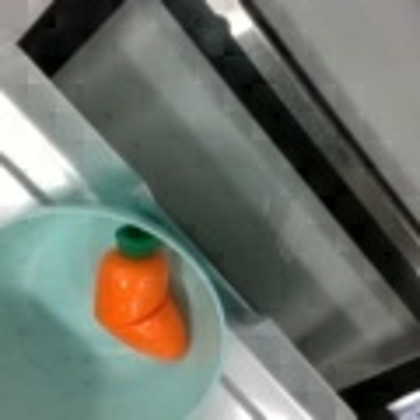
Do you know how wide the orange toy carrot seen at [134, 302] is?
Answer: 3.6 cm
The orange toy carrot seen at [134, 302] — how long is it?
Answer: 6.3 cm
Tell me the distance from the viewpoint to the orange toy carrot seen at [134, 302].
Answer: 25.1 cm
